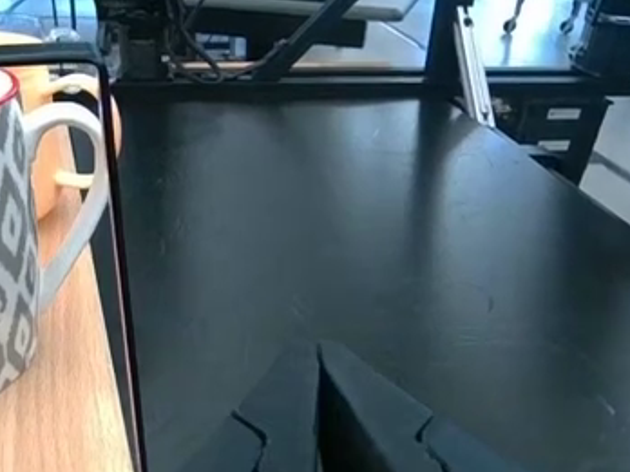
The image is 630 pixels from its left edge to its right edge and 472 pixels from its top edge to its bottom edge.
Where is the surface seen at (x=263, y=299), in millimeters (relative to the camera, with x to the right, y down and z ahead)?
(-31, 38, 345)

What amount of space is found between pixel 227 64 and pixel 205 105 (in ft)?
0.41

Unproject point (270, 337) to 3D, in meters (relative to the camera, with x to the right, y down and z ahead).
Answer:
(-0.024, 0.055, 0.313)

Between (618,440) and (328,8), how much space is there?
0.58m

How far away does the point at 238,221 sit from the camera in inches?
16.90

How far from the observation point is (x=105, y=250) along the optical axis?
38.3 centimetres

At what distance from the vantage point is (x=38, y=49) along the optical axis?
0.333ft

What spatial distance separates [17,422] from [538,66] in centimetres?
81.3

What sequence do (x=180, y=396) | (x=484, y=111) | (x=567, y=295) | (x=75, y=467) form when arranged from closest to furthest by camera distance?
(x=75, y=467)
(x=180, y=396)
(x=567, y=295)
(x=484, y=111)

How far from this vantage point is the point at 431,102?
2.383 feet

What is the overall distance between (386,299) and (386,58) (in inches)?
23.91

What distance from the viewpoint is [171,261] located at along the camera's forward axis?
37.4cm

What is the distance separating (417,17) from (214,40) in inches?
12.82

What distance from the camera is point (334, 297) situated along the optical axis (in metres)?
0.35

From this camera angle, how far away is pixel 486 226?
44.9cm

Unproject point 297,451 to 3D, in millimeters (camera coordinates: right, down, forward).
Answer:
(-2, 24, 64)

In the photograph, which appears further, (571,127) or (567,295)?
(571,127)

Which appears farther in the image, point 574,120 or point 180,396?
point 574,120

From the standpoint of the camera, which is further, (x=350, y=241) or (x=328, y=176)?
(x=328, y=176)

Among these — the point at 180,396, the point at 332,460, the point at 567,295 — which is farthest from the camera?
the point at 567,295

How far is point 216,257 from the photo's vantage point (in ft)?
1.25

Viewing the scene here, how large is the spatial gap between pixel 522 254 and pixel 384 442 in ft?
1.23

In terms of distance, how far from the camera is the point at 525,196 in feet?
1.65
